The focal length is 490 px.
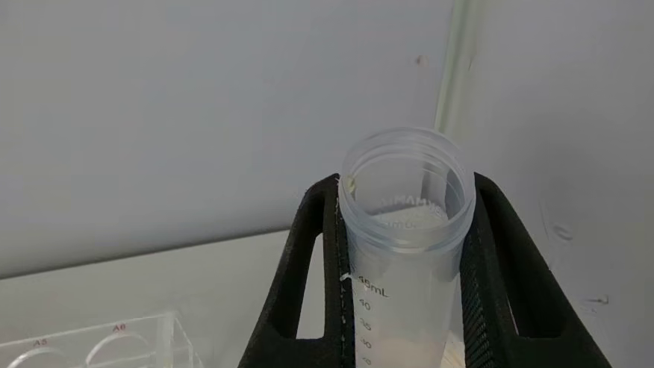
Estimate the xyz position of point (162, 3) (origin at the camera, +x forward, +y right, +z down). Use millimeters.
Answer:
(256, -82, -91)

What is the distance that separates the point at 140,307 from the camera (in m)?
0.329

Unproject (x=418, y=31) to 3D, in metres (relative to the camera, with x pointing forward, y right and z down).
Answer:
(0.296, 0.056, -0.092)

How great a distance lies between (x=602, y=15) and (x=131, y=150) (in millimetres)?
266

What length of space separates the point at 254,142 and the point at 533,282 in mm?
236

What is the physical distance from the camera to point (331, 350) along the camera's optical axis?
4.26 inches

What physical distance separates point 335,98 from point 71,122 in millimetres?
156

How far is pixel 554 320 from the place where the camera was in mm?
112

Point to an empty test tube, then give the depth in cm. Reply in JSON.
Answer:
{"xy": [402, 272], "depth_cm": 14.5}

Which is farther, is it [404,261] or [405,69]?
[405,69]

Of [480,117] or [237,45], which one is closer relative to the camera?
[237,45]

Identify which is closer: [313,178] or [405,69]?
[405,69]

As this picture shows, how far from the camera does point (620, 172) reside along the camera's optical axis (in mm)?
187

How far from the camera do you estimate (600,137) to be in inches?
7.70

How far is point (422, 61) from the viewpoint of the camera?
0.312 meters

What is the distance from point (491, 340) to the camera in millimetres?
107

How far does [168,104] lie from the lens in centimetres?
29.7

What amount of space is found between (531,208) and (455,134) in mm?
100
